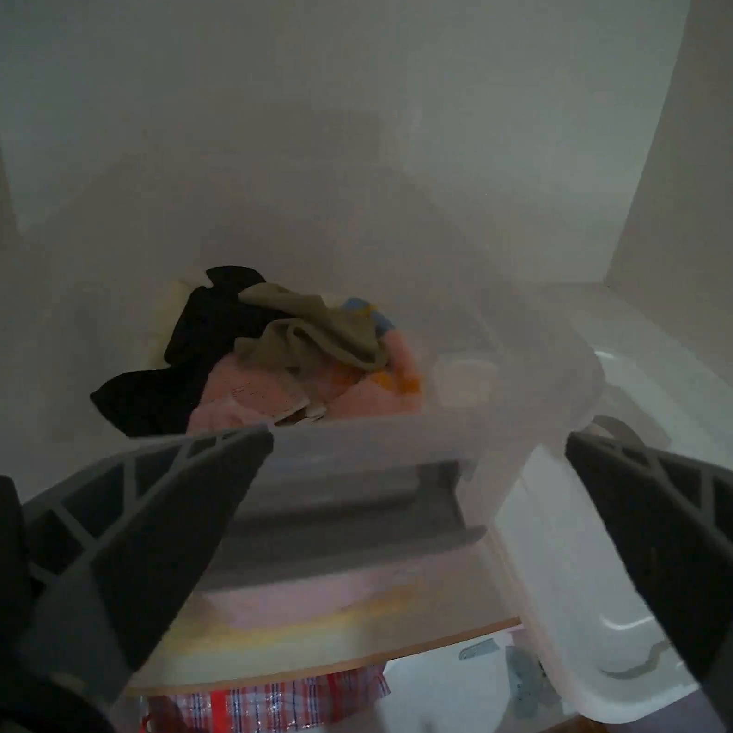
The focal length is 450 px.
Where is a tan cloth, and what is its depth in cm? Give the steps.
Position in the image: (321, 330)
Endpoints: (308, 371), (316, 295)
Size in the image = √((316 - 308)² + (371 - 295)²) = 76 px
Physical size ≈ 6.9 cm
Depth = focal length · physical size / size in the image = 450 · 6.9 / 76 = 40.9 cm
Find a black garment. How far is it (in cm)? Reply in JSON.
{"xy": [144, 404], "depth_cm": 32.3}
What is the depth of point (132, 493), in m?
0.07
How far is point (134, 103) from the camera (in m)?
0.50
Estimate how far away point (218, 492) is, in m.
0.09
